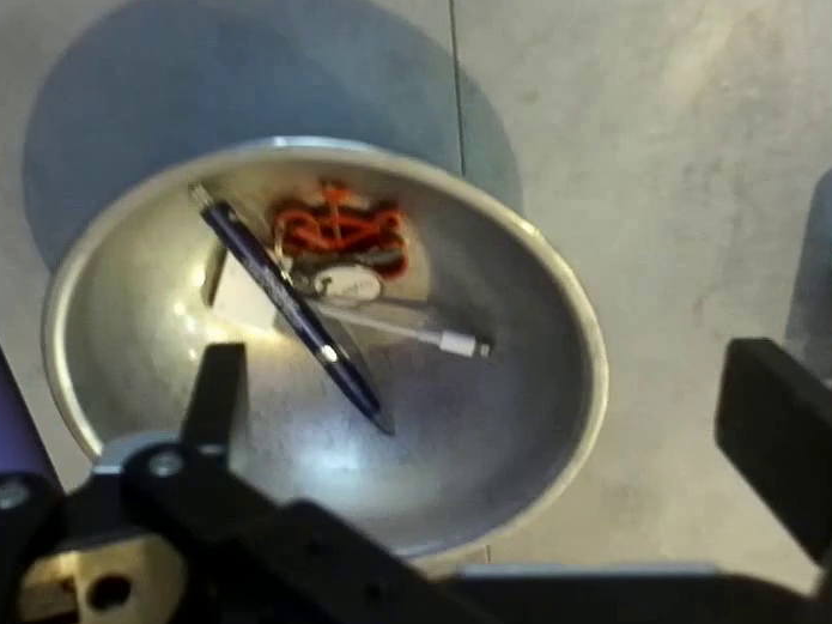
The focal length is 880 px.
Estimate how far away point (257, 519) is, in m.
0.097
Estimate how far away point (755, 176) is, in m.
0.324
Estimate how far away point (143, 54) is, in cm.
32.9
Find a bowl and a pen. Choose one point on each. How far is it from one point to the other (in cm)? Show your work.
Bowl: at (442, 484), depth ≈ 37.3 cm
Pen: at (235, 235), depth ≈ 33.2 cm
Difference across the image ≈ 13.4 cm
Depth difference = 37.3 − 33.2 = 4.1 cm
Total distance = √(difference across the image² + depth difference²) = √(13.4² + 4.1²) = 14.0 cm
